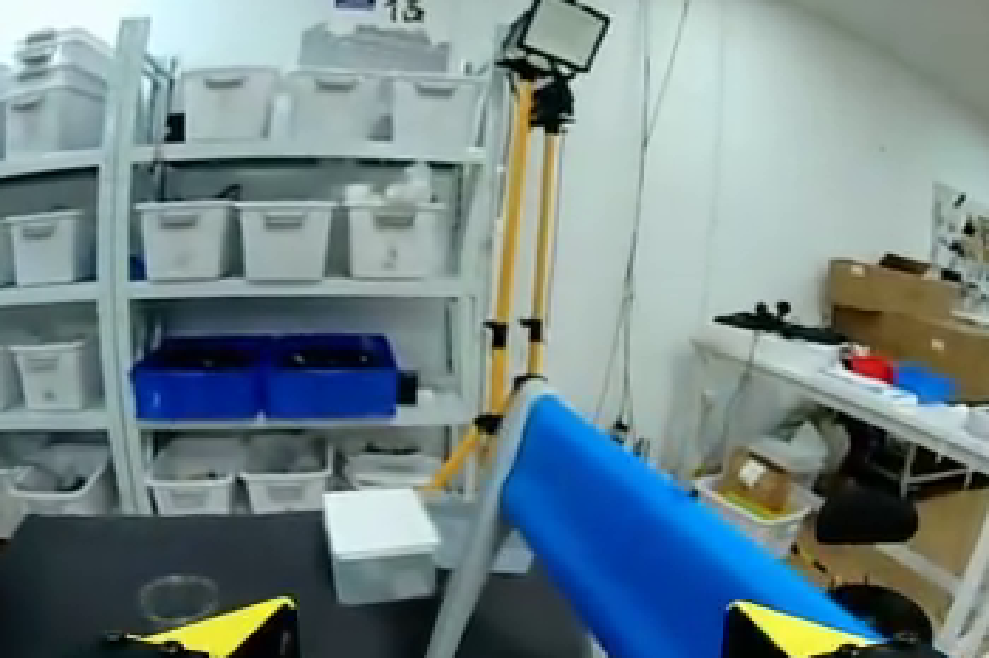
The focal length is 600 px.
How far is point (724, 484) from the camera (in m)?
2.201
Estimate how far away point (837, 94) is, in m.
2.736
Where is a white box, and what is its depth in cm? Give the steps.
Pixel: (380, 532)
Endpoints: (333, 550), (437, 543)
Size in pixels = √((437 - 333)² + (550 - 543)²) = 104 px
Real size ≈ 10.0 cm
Depth = focal length · real size / size in pixels = 600 · 10.0 / 104 = 57.7 cm
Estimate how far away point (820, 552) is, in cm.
217.5
